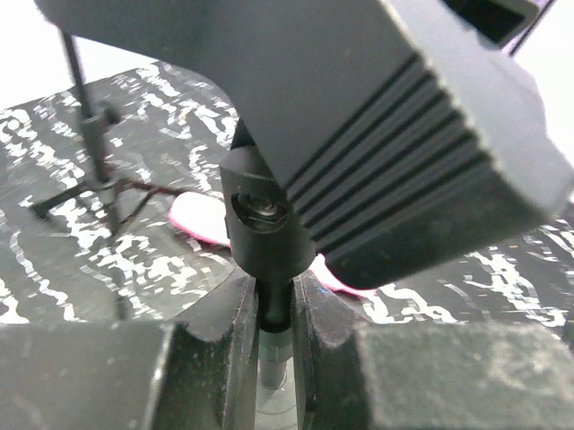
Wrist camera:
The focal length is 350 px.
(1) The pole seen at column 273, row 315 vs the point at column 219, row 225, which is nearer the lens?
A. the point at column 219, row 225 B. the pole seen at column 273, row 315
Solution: B
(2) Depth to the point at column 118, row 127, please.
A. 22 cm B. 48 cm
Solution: B
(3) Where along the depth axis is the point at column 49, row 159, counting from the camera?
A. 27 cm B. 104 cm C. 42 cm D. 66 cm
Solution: C
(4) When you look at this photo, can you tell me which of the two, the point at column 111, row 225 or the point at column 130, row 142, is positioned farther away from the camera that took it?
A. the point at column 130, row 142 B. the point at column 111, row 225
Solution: A
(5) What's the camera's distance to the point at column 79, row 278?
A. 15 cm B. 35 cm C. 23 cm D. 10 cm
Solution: B
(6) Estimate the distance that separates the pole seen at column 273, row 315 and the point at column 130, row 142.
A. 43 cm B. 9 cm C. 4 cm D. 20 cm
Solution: A
